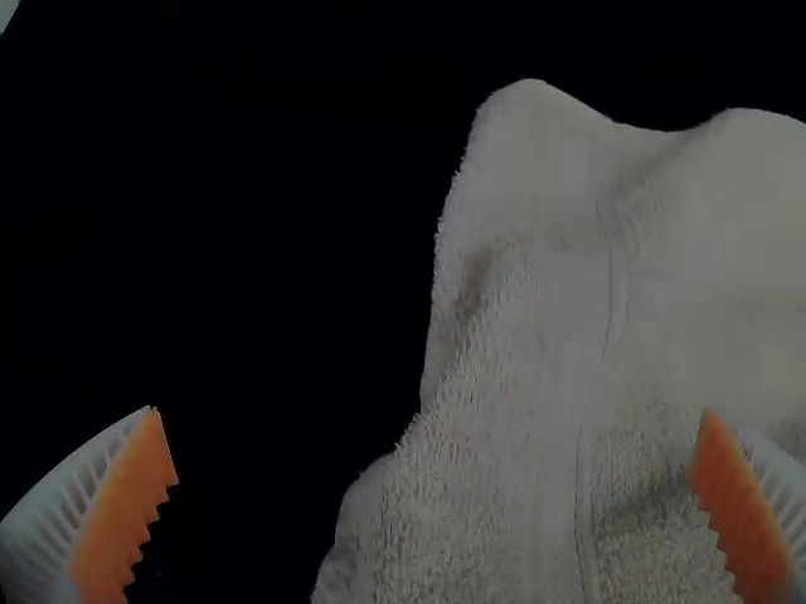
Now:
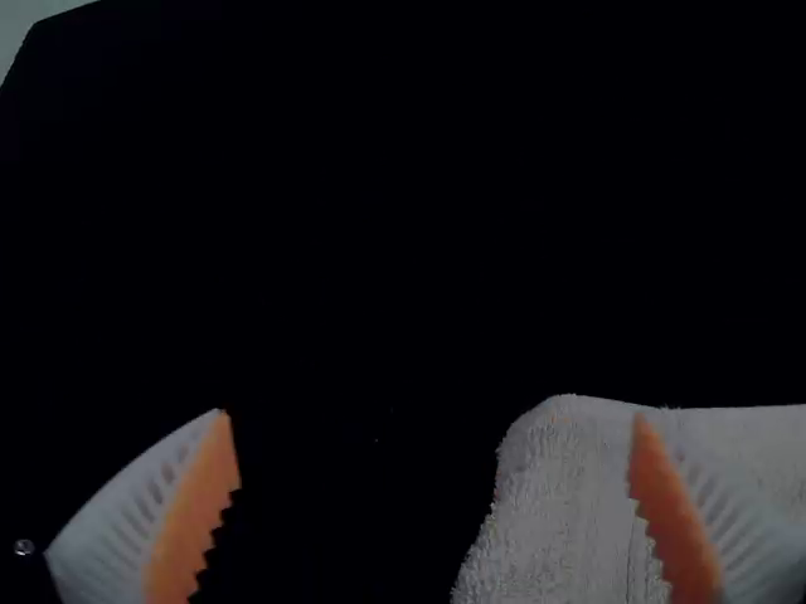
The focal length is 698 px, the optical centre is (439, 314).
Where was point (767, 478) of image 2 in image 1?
[694, 151]
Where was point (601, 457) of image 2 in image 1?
[554, 104]
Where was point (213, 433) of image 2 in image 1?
moved
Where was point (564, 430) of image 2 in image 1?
[527, 81]
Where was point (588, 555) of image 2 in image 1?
[536, 164]
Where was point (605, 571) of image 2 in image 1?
[548, 181]
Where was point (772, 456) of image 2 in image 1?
[700, 140]
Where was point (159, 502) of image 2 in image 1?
moved
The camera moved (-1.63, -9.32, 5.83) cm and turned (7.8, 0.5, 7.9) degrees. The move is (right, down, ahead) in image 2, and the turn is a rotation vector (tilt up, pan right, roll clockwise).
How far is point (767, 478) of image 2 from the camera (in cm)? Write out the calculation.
Same point in image 1: (694, 151)
Lens distortion: too large to triangulate
Estimated depth ≈ 19.2 cm
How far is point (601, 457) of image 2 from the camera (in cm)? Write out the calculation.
Same point in image 1: (554, 104)
Lens distortion: too large to triangulate
Estimated depth ≈ 20.1 cm
